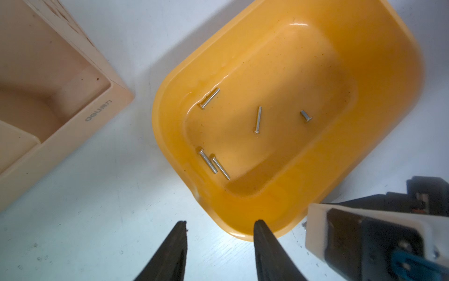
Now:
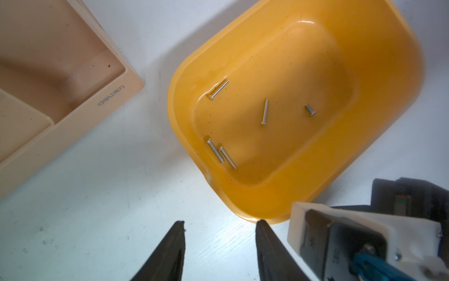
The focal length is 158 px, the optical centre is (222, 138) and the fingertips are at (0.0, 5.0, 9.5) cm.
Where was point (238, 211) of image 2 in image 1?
[227, 228]
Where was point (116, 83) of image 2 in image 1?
[102, 99]
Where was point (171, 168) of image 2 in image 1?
[163, 181]
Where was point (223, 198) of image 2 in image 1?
[211, 215]
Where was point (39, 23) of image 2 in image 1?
[19, 42]
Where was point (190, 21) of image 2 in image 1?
[180, 29]
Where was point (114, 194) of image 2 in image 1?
[107, 209]
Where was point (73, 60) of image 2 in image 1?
[60, 74]
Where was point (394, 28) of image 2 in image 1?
[391, 29]
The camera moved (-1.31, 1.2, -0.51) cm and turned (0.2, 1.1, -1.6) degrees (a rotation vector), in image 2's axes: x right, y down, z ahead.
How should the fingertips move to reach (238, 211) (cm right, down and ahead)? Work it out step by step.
In image 1: (227, 228)
Lens distortion: small
Without the rotation = (227, 228) rotated by (-0.2, -1.1, 1.6) degrees = (221, 229)
Shift in y = 229 − 211 = 18 px
Pixels from centre = 229 − 138 = 91 px
Depth = (focal length × move down − pixels from centre × move ahead) ÷ shift = (158 × 1.2 − 91 × (-0.51)) ÷ 18 = (189.6 − (-46.41)) ÷ 18 = 236.01 ÷ 18 = 13.1 cm
Right of the camera ≈ 1.3 cm
Down from the camera ≈ 5.7 cm
From the fingertips = (right, down, depth) − fingertips = (1.3, 5.7, 13.1) − (0.0, 5.0, 9.5) = (1.3, 0.7, 3.6) cm
Would the fingertips close on that exact spot? no
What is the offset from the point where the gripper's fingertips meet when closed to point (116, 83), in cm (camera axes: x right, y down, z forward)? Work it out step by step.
In image 1: (102, 99)
Lens distortion: small
Without the rotation = (102, 99) rotated by (-0.2, -1.1, 1.6) degrees = (98, 96)
Shift in x = 98 − 116 = -18 px
Pixels from centre = 98 − 222 = -124 px
Depth = (focal length × move right − pixels from centre × move ahead) ÷ shift = (158 × (-1.31) − (-124) × (-0.51)) ÷ (-18) = (-206.98 − 63.24) ÷ (-18) = -270.22 ÷ (-18) = 15.0 cm
Right of the camera ≈ -10.1 cm
Down from the camera ≈ -4.9 cm
From the fingertips = (right, down, depth) − fingertips = (-10.1, -4.9, 15.0) − (0.0, 5.0, 9.5) = (-10.1, -9.9, 5.5) cm
Would the fingertips close on that exact spot? no
